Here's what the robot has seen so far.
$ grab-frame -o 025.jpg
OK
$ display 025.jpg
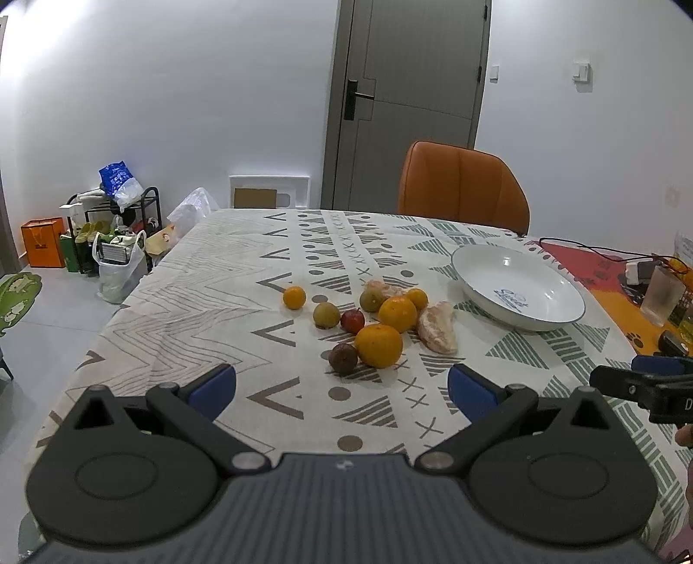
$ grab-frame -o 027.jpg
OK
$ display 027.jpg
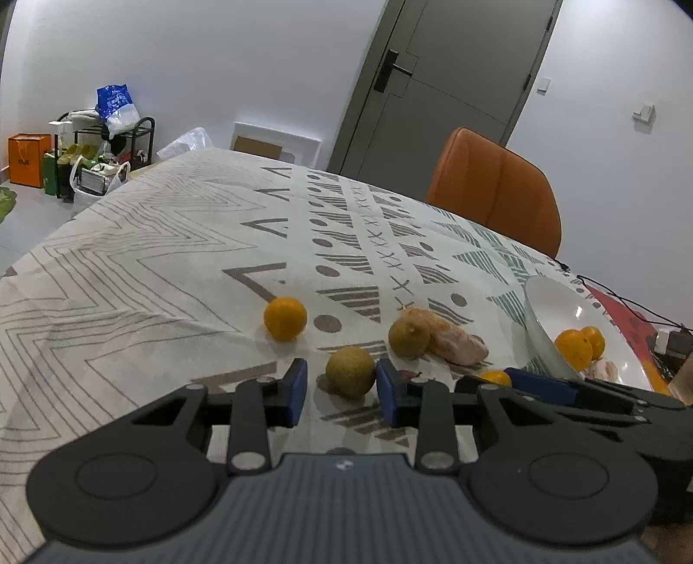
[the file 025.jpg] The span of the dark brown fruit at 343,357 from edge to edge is 26 millimetres.
